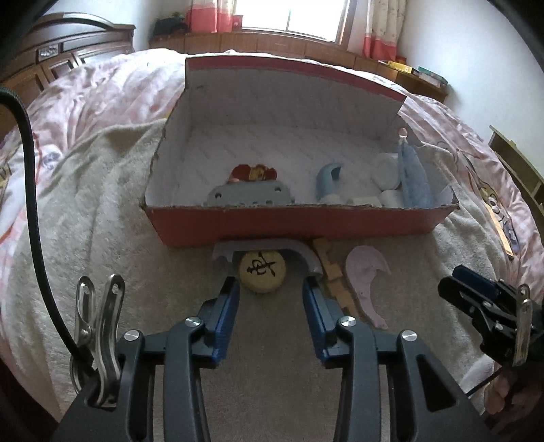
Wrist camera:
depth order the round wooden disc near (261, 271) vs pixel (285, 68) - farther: Pixel (285, 68)
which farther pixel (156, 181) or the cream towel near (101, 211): The cream towel near (101, 211)
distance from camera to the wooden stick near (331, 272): 14 cm
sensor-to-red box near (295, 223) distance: 13 cm
